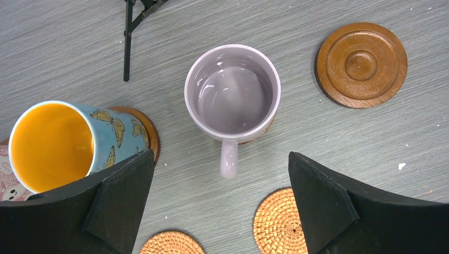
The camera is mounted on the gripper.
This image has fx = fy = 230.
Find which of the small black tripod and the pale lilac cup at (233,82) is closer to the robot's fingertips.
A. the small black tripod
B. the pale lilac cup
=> B
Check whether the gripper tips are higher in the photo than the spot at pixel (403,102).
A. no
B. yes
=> A
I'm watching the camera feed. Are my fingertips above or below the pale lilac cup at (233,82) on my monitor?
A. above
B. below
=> B
